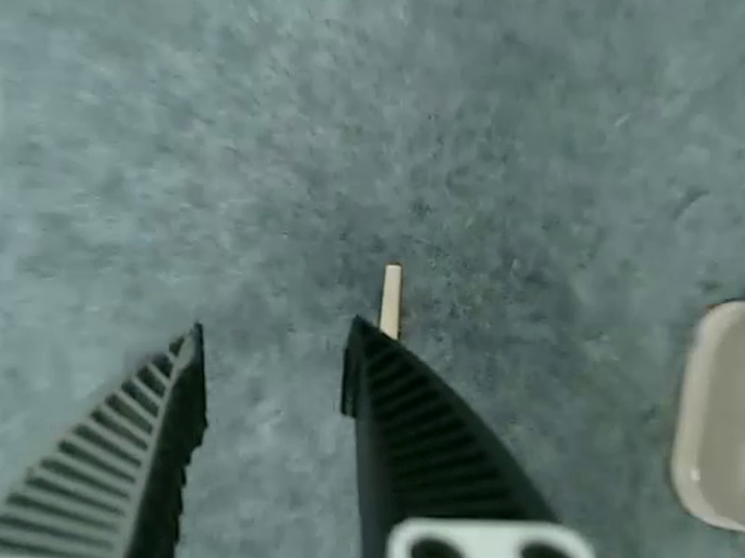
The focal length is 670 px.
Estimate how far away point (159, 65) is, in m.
0.206
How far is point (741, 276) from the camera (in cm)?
21.3
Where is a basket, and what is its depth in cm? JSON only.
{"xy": [720, 419], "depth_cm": 19.8}
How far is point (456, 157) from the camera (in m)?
0.210
